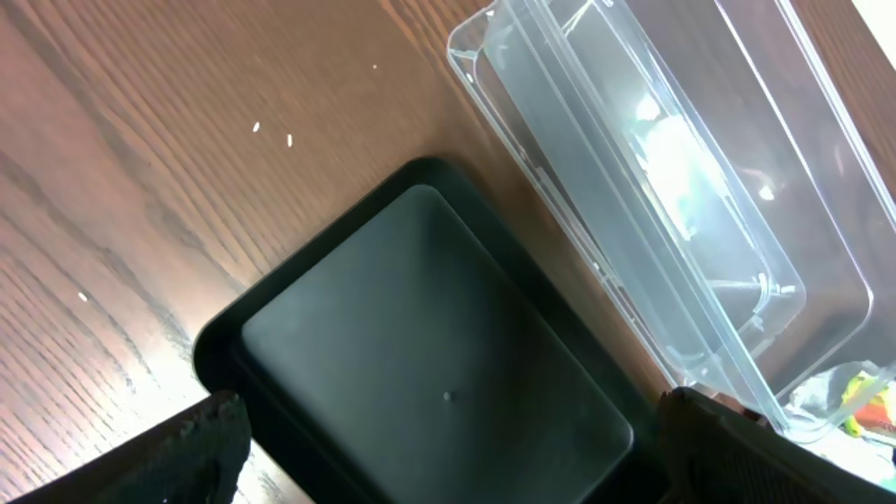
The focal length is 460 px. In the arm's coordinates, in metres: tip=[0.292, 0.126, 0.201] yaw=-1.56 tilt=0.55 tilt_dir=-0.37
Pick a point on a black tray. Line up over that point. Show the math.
Black tray: pixel (427, 380)
Where the gripper would land: (377, 320)
Offset right in the image ~ 0.034 m
Offset up in the image ~ -0.039 m
Image right, in the arm's axes = (cos(yaw), sin(yaw)) = (cos(-1.56), sin(-1.56)) = (0.011, -1.000)
Image up, in the arm's axes = (-sin(yaw), cos(yaw)) = (1.000, 0.011)
Move = offset right * image right + offset up * image up = 0.034 * (0.011, -1.000) + (-0.039) * (1.000, 0.011) = (-0.039, -0.034) m
New position = tip + move = (0.292, 0.126) + (-0.039, -0.034) = (0.253, 0.092) m
Length of the move = sqrt((-0.039)**2 + (-0.034)**2) = 0.052 m
Lined up before moving (within 0.02 m)? 0.052 >= 0.02, so no
